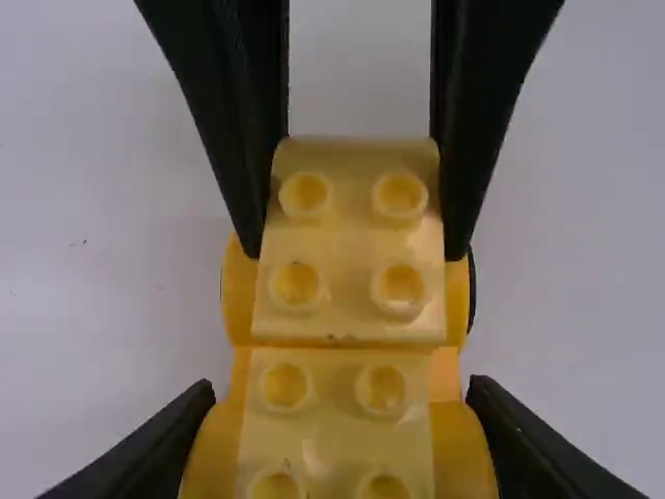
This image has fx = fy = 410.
> Where does the yellow taxi near (337, 415) sit laterally compared with the fingertips, in m?
0.001 m to the left
